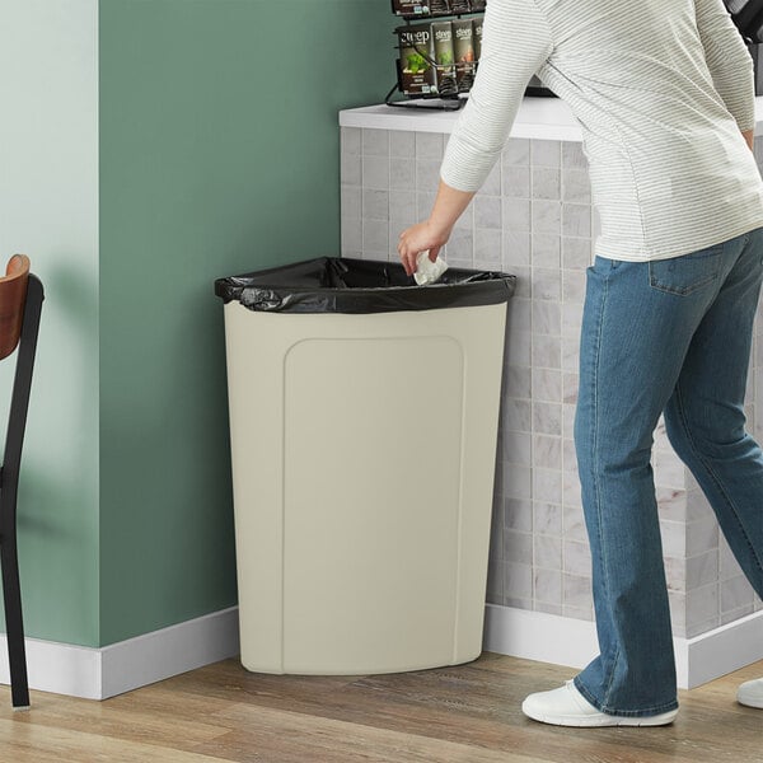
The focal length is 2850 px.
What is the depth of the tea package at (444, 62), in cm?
529.5
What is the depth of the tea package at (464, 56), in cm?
533.0
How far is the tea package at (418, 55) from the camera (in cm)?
528.5
